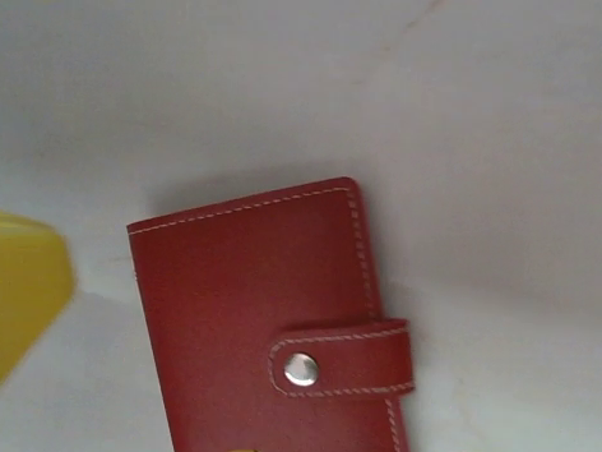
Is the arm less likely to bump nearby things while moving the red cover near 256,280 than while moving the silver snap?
no
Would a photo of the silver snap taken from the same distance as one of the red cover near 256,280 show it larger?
no
